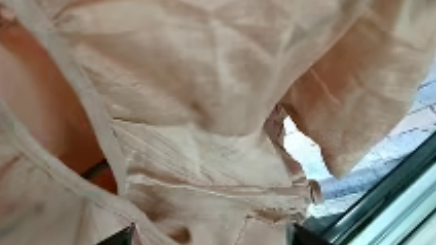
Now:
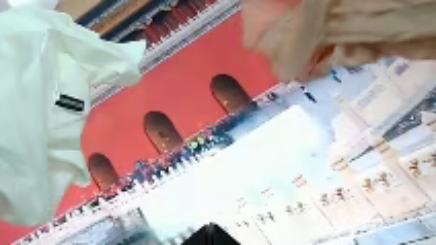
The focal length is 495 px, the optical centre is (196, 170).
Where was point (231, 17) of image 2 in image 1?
out of view
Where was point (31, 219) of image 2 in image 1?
out of view
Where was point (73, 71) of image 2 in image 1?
out of view
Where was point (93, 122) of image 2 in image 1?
out of view
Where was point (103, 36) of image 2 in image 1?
out of view
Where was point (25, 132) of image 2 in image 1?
out of view
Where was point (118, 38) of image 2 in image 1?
out of view
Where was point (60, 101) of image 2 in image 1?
out of view
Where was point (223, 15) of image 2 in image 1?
out of view
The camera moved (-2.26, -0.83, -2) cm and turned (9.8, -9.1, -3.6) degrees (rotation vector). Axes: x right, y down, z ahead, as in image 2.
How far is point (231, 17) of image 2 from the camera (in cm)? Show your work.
In image 1: out of view, so can't triangulate
Estimated depth ≈ 67.2 cm
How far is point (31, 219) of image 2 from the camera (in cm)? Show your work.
In image 1: out of view, so can't triangulate
Estimated depth ≈ 56.8 cm
